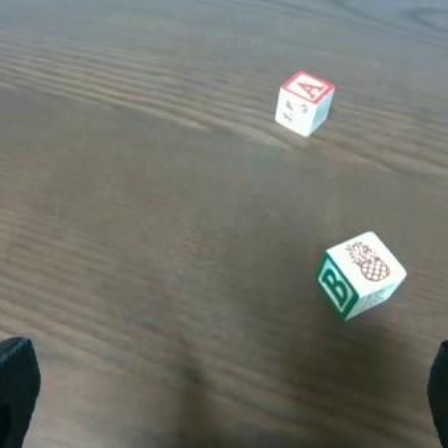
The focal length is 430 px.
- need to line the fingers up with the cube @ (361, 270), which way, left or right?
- right
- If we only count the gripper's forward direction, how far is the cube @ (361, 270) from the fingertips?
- around 11 cm
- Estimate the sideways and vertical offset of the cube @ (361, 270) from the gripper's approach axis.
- 7 cm right, then 5 cm down
